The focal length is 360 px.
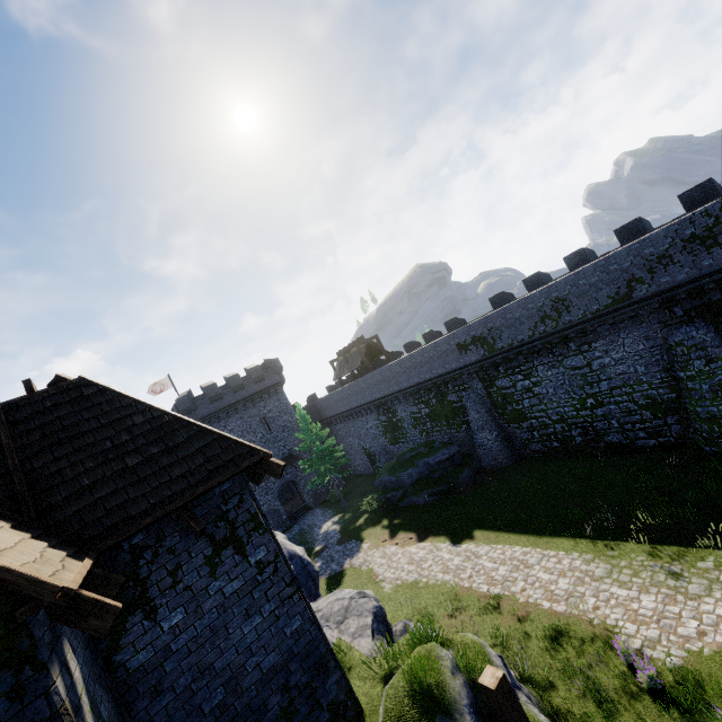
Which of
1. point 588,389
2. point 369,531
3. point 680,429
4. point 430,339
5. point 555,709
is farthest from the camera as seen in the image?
point 430,339

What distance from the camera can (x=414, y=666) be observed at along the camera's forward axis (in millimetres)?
7586

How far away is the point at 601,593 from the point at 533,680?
3931 millimetres

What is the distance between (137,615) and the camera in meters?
5.84

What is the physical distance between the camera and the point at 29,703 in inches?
120

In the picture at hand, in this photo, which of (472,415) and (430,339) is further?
(430,339)

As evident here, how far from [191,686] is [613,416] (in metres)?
22.7

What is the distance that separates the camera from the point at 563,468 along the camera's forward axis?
21578 mm

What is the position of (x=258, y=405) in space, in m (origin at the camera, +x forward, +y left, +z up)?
(40.50, 11.45, -5.00)

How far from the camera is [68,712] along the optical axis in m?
3.17

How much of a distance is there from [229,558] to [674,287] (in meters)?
20.3

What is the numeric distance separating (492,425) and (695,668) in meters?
17.6

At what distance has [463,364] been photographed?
26484 millimetres

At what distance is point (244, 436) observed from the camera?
127 ft

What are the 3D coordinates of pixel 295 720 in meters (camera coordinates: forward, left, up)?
(6.51, 1.19, -6.48)

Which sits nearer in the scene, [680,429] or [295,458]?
[680,429]

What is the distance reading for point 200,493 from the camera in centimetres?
628

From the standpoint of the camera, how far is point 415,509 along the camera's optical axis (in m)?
26.2

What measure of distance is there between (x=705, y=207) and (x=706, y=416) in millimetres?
8919

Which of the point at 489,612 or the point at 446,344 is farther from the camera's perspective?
the point at 446,344

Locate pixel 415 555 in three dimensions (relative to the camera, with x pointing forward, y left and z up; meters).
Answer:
(20.41, -3.09, -11.00)

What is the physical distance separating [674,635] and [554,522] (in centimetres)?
736

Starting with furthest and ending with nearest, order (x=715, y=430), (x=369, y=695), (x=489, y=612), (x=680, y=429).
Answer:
(x=680, y=429)
(x=715, y=430)
(x=489, y=612)
(x=369, y=695)
